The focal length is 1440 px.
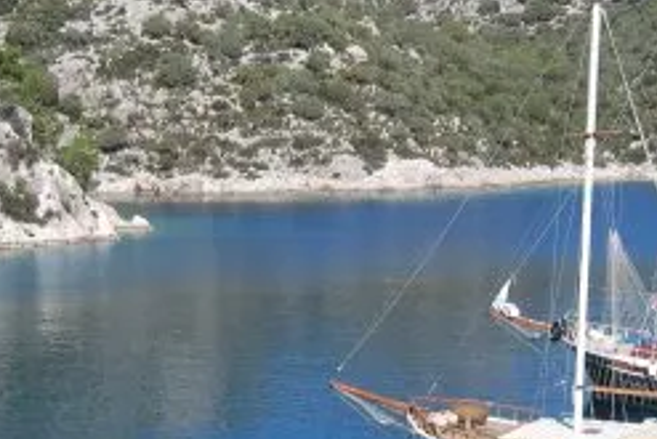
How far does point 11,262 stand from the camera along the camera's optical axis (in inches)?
3076

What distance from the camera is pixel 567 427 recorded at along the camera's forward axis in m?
32.8

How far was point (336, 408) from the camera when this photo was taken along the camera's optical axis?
42323mm

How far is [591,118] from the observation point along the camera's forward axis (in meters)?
32.1

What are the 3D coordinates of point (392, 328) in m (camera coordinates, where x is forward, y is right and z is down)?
(56.38, 2.51, 4.28)

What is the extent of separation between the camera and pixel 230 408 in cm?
4267

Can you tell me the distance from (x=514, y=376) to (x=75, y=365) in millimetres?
14716

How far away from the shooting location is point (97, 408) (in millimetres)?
42767

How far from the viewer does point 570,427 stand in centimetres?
3271

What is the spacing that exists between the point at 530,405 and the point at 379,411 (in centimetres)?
700

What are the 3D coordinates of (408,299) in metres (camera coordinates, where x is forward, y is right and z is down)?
(64.59, 3.59, 3.59)

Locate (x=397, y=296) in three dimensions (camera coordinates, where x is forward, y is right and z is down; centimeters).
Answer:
(6526, 315, 351)

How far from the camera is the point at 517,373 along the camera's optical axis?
4719 centimetres

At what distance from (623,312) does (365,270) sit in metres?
20.5

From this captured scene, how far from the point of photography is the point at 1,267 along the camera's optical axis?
7567cm
